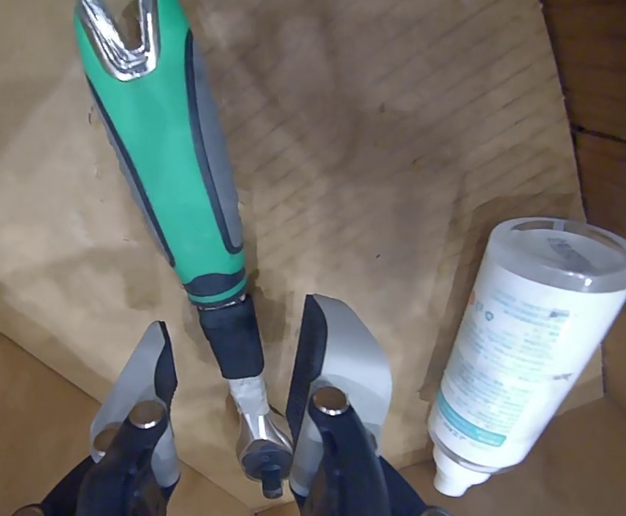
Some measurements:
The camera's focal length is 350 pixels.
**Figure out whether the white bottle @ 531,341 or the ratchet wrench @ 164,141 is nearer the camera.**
ratchet wrench

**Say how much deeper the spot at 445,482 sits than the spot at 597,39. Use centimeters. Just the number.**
7.6

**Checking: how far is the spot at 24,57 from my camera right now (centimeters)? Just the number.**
9.6

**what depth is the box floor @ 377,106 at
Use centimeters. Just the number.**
11.8

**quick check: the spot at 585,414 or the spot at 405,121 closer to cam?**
spot at 405,121

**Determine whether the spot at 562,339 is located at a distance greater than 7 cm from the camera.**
yep

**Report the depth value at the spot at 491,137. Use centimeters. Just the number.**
12.6

